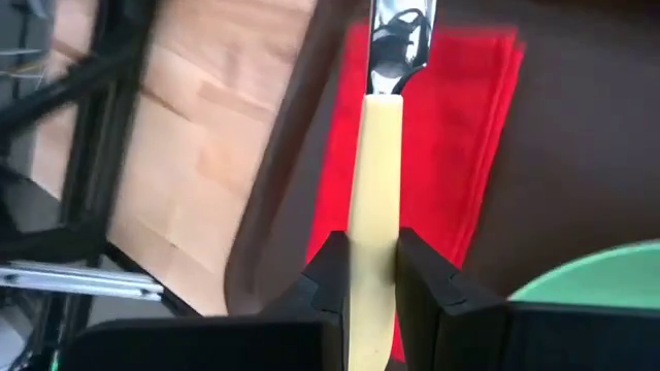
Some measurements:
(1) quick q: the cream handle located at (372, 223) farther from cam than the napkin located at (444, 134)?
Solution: No.
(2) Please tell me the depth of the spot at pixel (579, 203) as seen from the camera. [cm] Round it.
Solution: 20
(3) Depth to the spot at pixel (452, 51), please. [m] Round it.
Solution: 0.21
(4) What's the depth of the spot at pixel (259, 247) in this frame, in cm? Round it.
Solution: 31
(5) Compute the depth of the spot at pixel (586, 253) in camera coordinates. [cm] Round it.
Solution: 20
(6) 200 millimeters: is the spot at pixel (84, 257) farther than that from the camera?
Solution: Yes.
